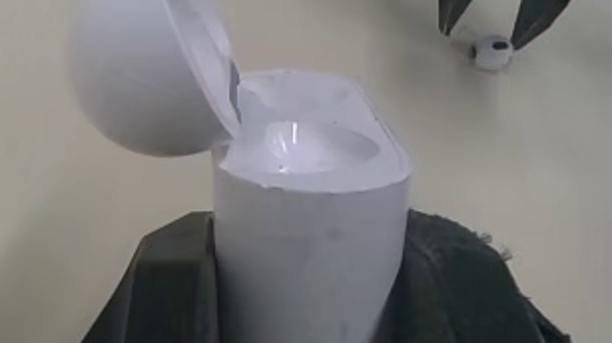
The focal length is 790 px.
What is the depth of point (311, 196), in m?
0.07
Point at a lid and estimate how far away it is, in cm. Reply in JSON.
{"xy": [148, 52], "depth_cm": 7.5}
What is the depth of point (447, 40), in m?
0.35
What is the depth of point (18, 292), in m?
0.18
